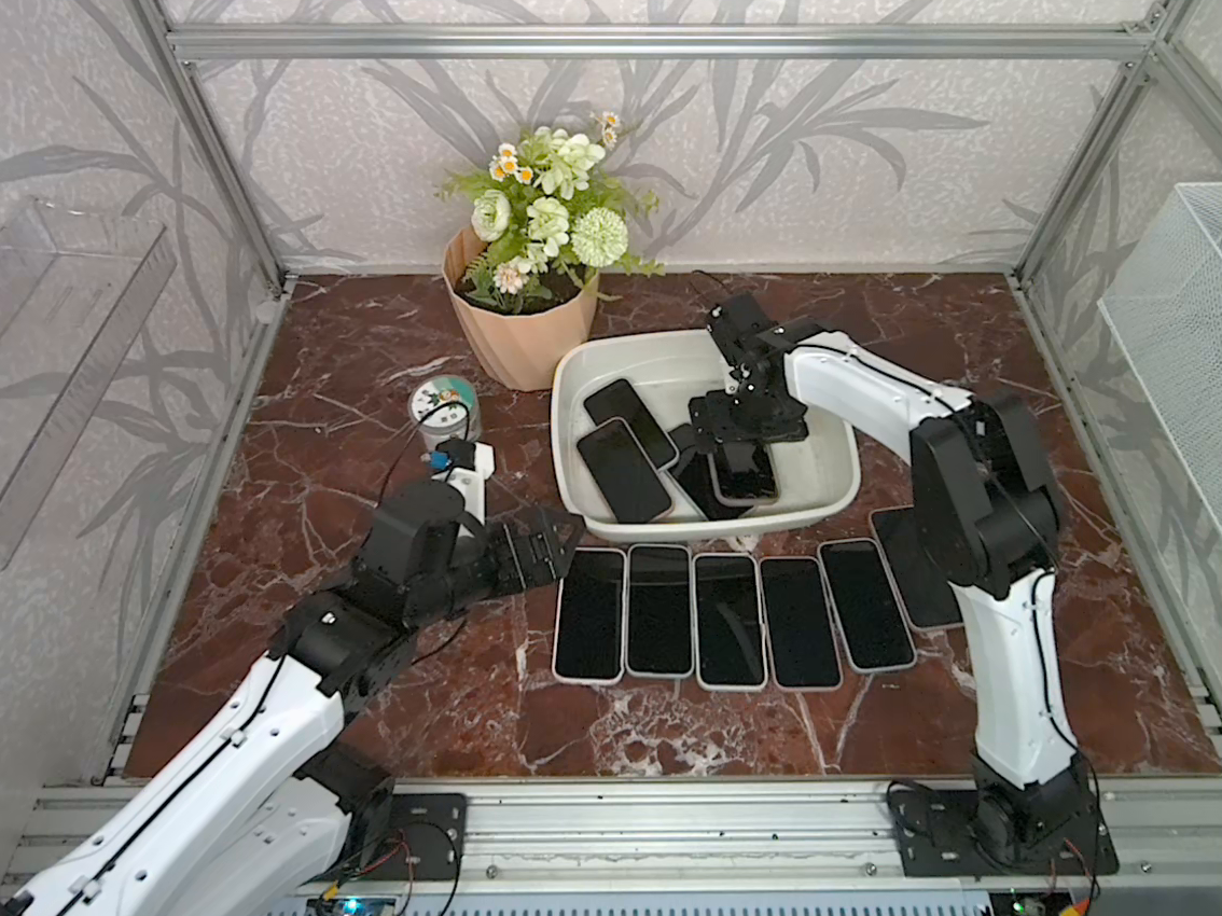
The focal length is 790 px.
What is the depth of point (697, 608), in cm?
88.5
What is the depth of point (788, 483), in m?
0.99
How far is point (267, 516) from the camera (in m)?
0.97
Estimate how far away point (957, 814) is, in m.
0.75
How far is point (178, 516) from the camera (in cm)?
101.6
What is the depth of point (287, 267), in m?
1.25
